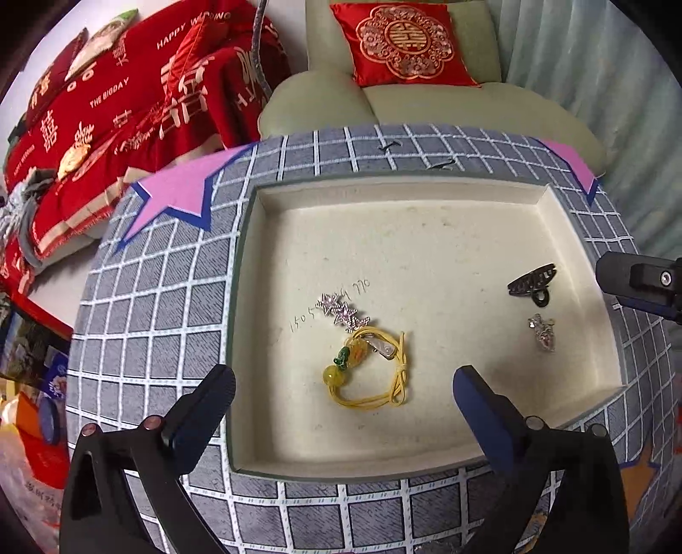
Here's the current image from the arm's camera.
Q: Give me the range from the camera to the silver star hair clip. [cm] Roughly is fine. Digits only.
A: 18
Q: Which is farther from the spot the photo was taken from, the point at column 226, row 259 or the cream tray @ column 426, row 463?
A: point at column 226, row 259
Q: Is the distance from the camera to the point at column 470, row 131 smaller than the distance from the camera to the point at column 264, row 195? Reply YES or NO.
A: NO.
